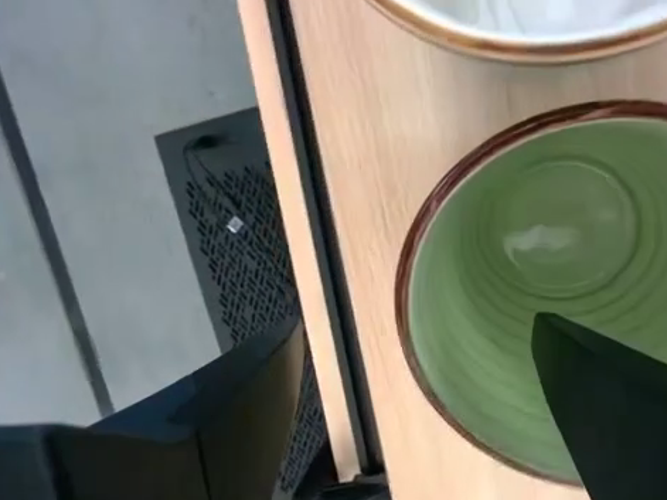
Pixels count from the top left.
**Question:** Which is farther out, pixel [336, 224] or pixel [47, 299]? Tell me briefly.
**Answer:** Out of pixel [336, 224] and pixel [47, 299], the one further from the camera is pixel [47, 299].

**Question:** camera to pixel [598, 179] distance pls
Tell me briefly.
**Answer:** Pixel [598, 179] appears at a camera distance of 0.18 m.

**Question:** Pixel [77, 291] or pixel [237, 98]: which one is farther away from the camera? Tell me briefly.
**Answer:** Between pixel [237, 98] and pixel [77, 291], the one that lies farther from the camera is pixel [77, 291].

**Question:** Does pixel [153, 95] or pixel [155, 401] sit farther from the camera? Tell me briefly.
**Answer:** When pixel [153, 95] and pixel [155, 401] are compared by camera distance, the farther is pixel [153, 95].

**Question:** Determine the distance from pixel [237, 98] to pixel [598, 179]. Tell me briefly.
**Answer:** The real-world distance between pixel [237, 98] and pixel [598, 179] is approximately 1.16 m.

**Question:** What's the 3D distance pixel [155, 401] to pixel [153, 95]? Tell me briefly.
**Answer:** Taking depth into account, pixel [155, 401] and pixel [153, 95] are 1.42 m apart.

